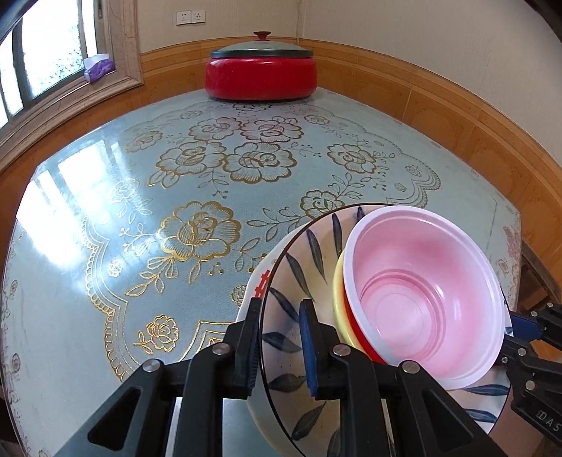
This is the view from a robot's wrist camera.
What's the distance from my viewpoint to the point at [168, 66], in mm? Somewhere near 945 millimeters.
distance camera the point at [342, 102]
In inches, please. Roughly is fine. About 24 inches from the camera.
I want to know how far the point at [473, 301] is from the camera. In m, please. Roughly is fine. It's roughly 0.11 meters from the lens.
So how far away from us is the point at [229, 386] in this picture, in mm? Maybe 62 millimeters.
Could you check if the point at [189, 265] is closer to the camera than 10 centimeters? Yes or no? no
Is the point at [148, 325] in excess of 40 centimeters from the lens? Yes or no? no
